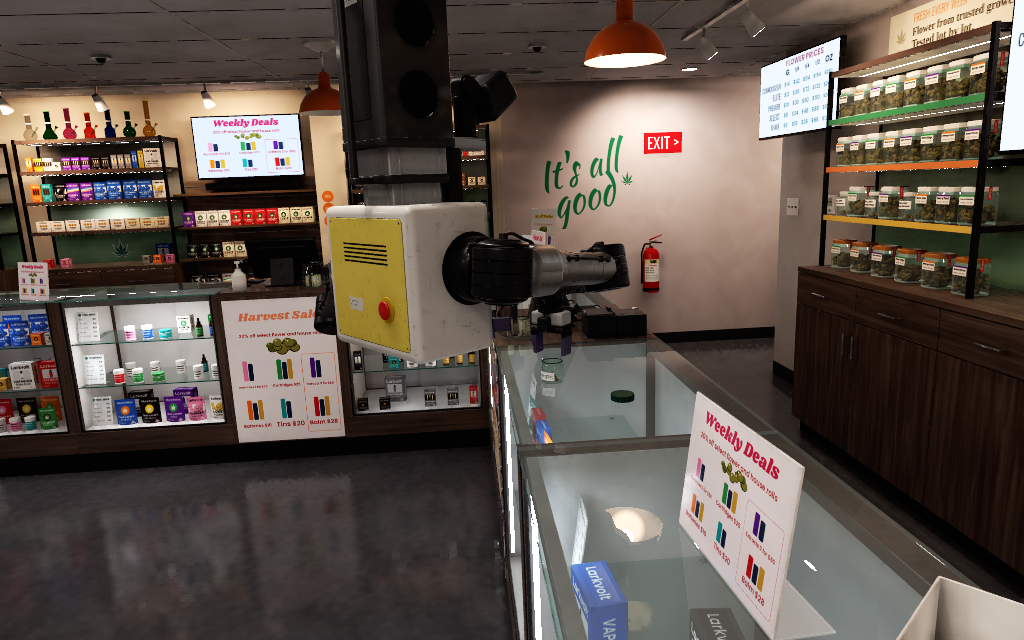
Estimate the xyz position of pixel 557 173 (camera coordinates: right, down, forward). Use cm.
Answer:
(40.3, -129.7, 590.0)

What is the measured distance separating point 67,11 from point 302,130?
266.3 centimetres

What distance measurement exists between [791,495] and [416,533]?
2.50 meters

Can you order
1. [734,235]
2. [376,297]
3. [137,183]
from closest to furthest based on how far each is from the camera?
[376,297]
[137,183]
[734,235]

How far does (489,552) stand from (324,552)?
0.72 m

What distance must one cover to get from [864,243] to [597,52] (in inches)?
74.76

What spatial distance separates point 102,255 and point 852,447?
5.88 meters

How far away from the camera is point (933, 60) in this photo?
313.9cm

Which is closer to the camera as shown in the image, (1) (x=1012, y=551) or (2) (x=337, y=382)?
(1) (x=1012, y=551)

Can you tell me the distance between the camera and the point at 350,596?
2.56 meters

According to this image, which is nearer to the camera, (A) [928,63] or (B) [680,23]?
(A) [928,63]

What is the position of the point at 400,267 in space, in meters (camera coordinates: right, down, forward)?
(-0.191, -0.090, 1.140)

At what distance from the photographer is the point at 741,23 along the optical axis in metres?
3.81

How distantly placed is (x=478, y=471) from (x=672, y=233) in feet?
11.04

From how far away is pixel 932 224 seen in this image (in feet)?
9.45

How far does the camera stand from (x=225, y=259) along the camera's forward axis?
18.195ft

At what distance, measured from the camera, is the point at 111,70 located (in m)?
4.46

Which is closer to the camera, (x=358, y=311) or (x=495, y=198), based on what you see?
(x=358, y=311)

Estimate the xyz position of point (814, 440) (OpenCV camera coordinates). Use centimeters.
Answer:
(175.8, 70.0, 387.5)

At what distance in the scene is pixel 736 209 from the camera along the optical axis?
6.08 m

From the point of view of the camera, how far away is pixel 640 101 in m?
5.83

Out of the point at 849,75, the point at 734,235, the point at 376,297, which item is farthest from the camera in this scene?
the point at 734,235

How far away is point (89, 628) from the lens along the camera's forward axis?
2.43m
